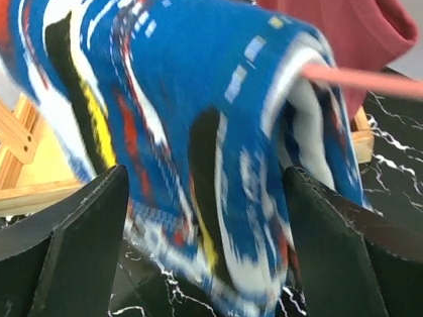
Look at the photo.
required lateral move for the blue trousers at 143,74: left
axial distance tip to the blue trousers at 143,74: 1.7 centimetres
